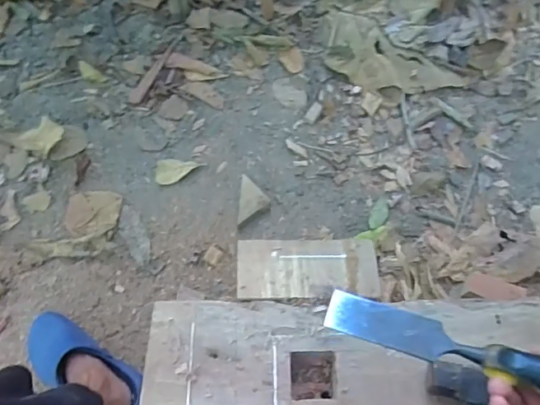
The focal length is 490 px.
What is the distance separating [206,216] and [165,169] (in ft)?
0.49

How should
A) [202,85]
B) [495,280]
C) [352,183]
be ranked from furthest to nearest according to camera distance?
[202,85] > [352,183] > [495,280]

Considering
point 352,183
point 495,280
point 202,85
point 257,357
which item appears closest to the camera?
point 257,357

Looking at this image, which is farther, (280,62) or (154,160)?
(280,62)

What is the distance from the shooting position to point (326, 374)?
22.74 inches

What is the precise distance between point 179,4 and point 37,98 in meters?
0.42

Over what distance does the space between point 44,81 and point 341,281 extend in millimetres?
958

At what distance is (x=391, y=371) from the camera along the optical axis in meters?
0.55

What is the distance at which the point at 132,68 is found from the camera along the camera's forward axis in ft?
3.92

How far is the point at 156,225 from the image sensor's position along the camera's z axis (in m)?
1.03

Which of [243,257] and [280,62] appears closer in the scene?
[243,257]

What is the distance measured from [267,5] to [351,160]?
0.49 meters

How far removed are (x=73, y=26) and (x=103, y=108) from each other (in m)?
0.28

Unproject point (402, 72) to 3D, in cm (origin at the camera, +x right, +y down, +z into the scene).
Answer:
(31.1, -30.6, 115.9)

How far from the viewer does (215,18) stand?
1.25 meters

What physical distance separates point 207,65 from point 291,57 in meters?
0.21

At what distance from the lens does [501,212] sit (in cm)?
103.0

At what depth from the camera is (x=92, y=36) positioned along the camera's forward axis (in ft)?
4.08

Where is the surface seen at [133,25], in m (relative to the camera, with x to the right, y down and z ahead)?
(-0.352, -0.456, 1.249)

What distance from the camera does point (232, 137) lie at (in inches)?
44.16

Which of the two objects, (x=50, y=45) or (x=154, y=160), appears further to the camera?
(x=50, y=45)

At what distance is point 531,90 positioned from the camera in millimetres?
1156

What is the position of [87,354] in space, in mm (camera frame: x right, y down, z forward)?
(-314, 261, 829)
